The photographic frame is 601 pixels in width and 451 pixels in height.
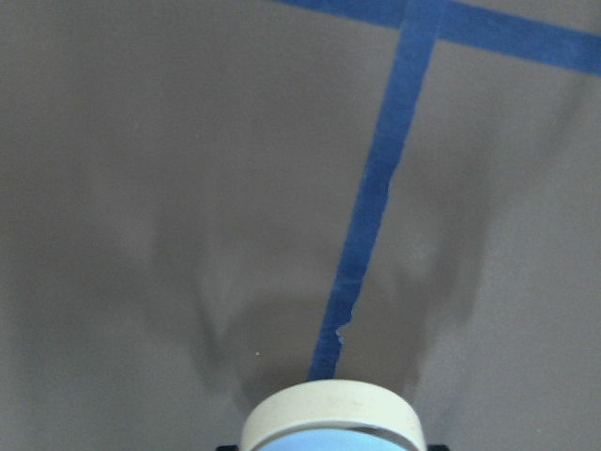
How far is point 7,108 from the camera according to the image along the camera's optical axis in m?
0.141

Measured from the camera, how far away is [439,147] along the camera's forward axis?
138 mm

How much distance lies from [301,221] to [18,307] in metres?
0.118

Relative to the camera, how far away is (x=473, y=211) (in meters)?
0.145

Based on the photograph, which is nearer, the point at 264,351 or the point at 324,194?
the point at 324,194

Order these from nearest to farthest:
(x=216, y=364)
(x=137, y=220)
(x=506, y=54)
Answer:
(x=506, y=54) < (x=137, y=220) < (x=216, y=364)

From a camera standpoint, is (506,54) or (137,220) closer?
(506,54)

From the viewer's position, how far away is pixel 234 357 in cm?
17.3

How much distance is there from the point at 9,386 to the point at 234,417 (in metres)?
0.097

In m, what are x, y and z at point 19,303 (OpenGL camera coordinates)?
(-0.110, -0.030, -0.169)

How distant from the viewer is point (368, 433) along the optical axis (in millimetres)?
128

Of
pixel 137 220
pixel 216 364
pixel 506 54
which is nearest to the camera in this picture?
pixel 506 54

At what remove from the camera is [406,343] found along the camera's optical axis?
166 mm

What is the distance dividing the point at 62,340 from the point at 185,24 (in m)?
0.131

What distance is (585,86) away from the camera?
0.422 ft

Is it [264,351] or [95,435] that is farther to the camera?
[95,435]

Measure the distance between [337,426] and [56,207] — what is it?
0.120 m

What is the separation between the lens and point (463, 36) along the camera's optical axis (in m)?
0.126

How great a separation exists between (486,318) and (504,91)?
3.17 inches

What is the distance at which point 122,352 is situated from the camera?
0.175 meters

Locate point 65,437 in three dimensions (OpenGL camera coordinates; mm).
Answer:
(-106, -94, -195)

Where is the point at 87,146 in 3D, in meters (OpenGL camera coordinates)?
(-0.071, 0.027, -0.145)

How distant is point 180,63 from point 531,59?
0.342 ft
